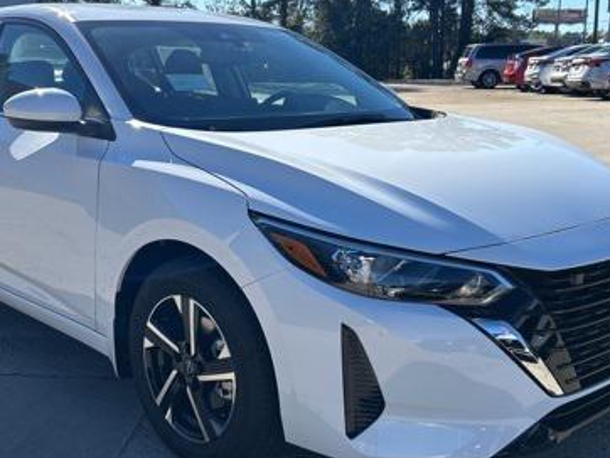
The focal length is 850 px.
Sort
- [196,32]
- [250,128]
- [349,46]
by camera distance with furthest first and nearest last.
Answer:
[349,46] > [196,32] > [250,128]

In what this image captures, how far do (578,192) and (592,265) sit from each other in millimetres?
431

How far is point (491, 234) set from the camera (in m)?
2.64

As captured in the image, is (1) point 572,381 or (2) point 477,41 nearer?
(1) point 572,381

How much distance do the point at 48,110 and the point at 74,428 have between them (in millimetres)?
1311

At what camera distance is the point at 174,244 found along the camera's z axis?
3065mm

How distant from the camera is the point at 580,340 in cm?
270

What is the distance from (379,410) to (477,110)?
20.0m

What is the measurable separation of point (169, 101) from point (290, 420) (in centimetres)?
144

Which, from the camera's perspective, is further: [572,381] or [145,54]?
[145,54]

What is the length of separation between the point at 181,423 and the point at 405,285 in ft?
3.69

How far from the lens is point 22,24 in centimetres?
408

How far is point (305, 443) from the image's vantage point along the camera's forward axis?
2.75m

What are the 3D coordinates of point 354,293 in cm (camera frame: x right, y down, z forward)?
(15, 19, 256)

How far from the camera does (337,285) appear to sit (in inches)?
101

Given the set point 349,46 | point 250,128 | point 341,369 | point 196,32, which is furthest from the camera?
point 349,46

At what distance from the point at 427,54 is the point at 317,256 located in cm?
5081

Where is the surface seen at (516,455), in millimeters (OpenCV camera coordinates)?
(631, 678, 2579)

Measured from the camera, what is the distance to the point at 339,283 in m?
2.57

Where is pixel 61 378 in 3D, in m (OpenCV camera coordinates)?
(-1.16, 0.71, 4.03)

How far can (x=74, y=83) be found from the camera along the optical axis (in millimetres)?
3617

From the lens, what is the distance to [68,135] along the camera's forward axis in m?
3.48
